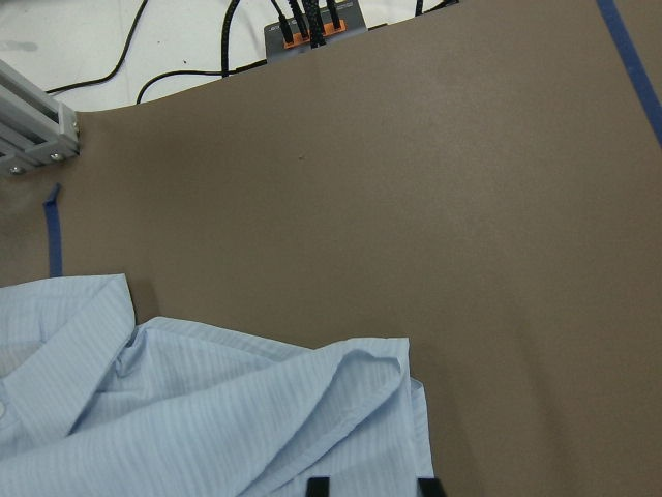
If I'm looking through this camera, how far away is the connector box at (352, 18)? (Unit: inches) Approximately 16.6 inches.
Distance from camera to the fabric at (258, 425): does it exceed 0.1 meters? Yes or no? yes
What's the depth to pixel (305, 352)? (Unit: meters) Around 0.286 meters.
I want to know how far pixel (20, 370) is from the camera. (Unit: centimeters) About 31.5 centimeters from the camera.
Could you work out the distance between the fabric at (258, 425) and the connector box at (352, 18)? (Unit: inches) 13.5 inches
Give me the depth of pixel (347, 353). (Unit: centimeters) I'd say 28.0 centimeters.
